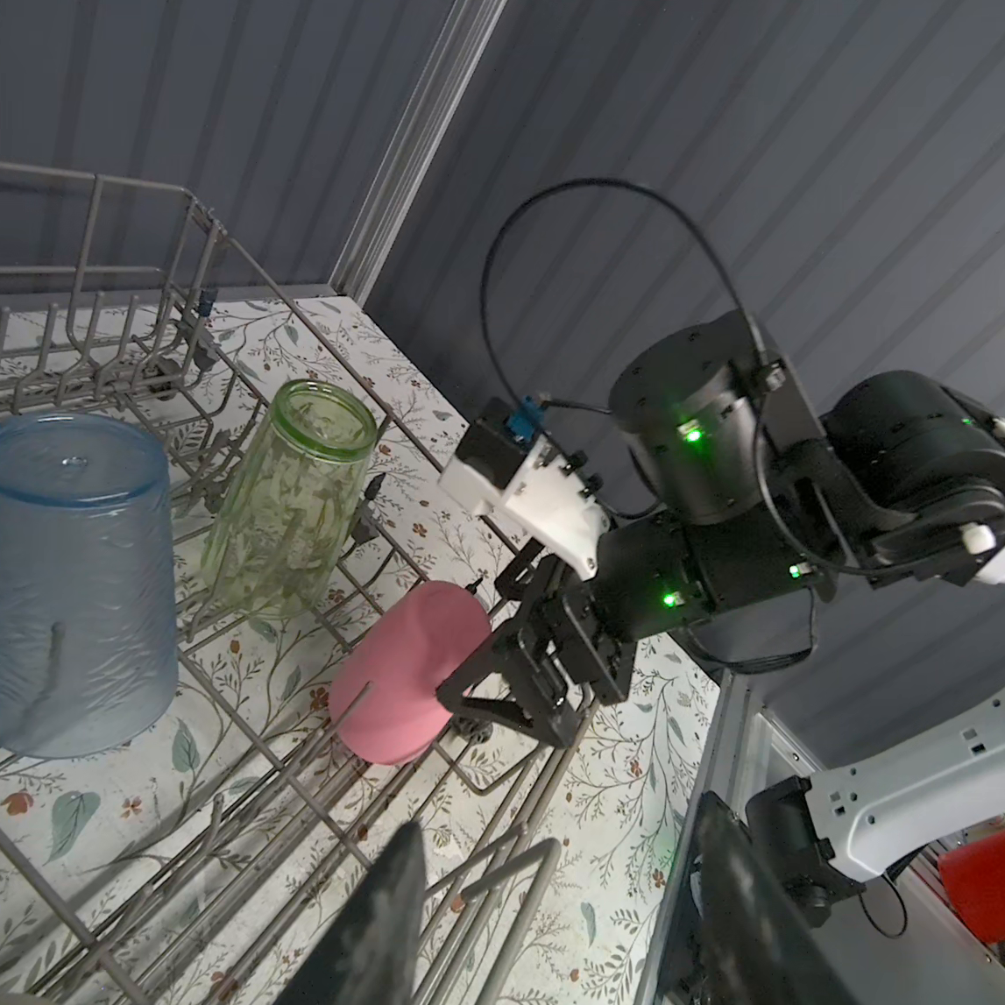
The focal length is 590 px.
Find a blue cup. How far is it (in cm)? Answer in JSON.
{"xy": [67, 476], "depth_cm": 23.7}
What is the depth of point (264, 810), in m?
0.369
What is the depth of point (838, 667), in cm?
74.6
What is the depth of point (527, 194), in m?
0.713
